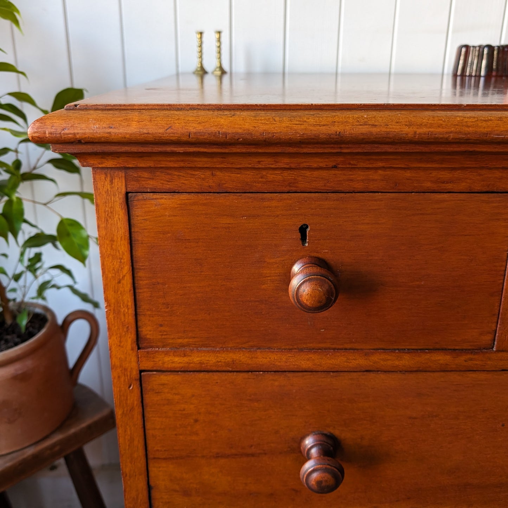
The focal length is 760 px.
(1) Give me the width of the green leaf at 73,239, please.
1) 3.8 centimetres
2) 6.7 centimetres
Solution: 1
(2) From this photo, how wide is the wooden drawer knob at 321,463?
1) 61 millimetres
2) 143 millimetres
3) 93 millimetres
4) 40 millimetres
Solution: 4
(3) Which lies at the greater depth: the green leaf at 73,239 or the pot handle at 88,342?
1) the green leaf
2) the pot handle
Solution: 2
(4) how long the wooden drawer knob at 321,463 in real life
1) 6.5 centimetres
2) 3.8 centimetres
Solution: 1
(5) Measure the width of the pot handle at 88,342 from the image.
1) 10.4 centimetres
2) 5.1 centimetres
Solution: 2
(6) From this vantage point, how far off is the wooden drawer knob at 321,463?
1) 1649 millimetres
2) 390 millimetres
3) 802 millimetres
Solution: 3
